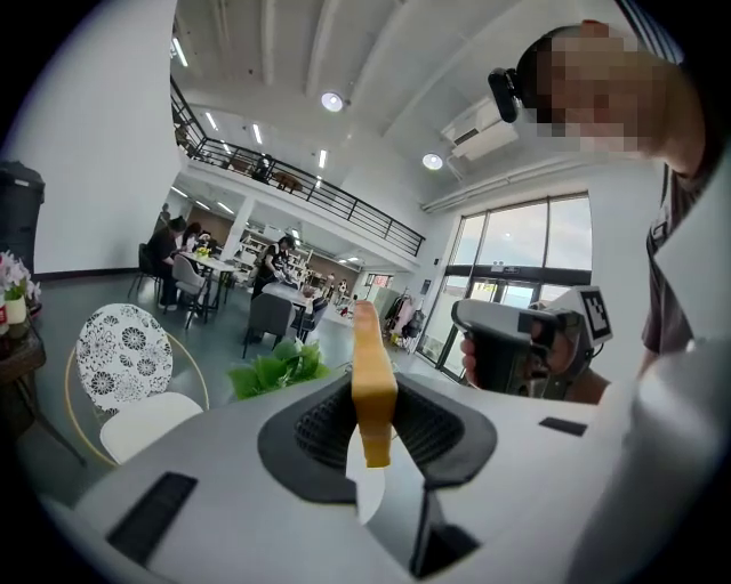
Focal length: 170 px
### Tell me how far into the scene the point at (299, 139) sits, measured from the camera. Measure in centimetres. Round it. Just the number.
466

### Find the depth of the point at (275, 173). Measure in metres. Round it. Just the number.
3.93

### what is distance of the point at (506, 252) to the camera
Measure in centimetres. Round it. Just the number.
313

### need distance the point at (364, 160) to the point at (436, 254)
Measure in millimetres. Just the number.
3697

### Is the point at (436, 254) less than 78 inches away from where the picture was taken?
No.

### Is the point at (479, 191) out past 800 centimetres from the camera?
No.

